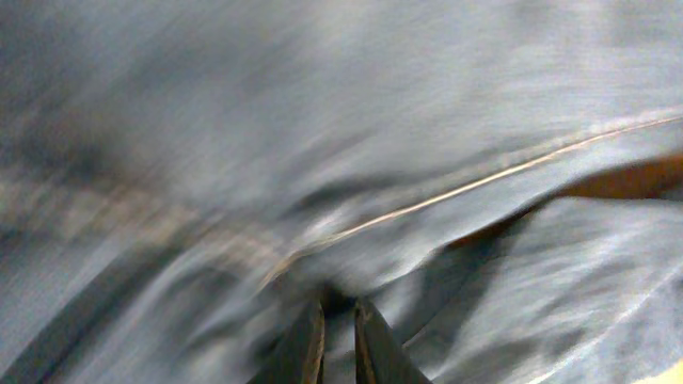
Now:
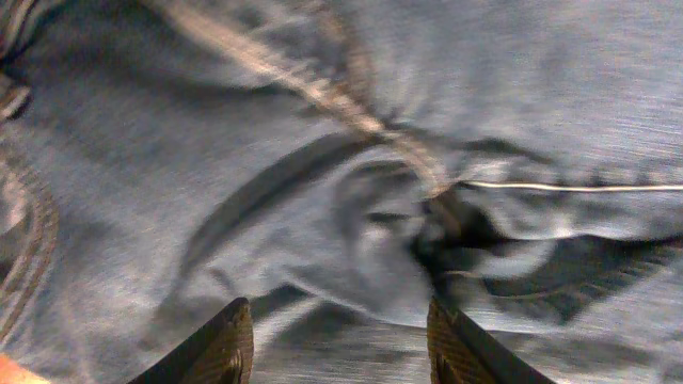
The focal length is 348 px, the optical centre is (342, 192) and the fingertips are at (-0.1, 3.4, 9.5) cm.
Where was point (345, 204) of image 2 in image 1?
[172, 327]
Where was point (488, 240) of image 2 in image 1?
[349, 302]
